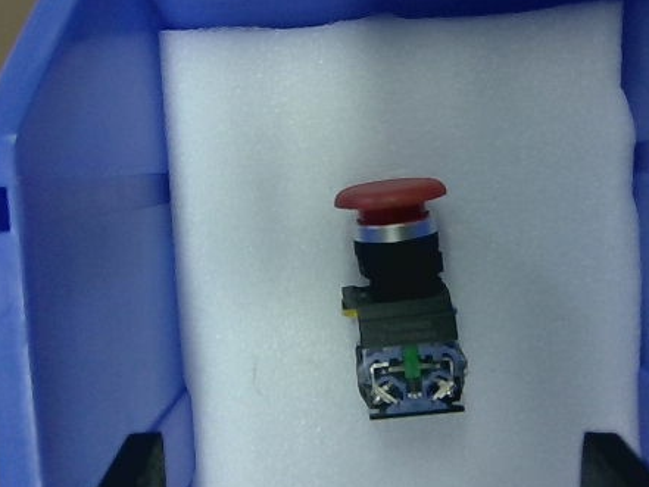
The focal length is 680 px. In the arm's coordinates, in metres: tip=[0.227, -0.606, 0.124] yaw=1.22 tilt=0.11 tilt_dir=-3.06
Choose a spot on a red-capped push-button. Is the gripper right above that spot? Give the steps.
Red-capped push-button: at (386, 202)
Going straight down, the gripper lands at: (374, 368)
Offset right in the image ≈ 0.005 m
Offset up in the image ≈ 0.056 m
Image right, in the arm's axes = (cos(yaw), sin(yaw)) = (cos(1.22), sin(1.22)) = (0.344, 0.939)
Image up, in the arm's axes = (-sin(yaw), cos(yaw)) = (-0.939, 0.344)
Move = offset right × image right + offset up × image up = 0.005 × (0.344, 0.939) + 0.056 × (-0.939, 0.344) = (-0.051, 0.024) m
New position = tip + move = (0.227, -0.606) + (-0.051, 0.024) = (0.176, -0.582) m
Distance to move = √((-0.051)² + 0.024²) = 0.056 m
Lined up (within 0.02 m)? 0.056 ≥ 0.02, so no
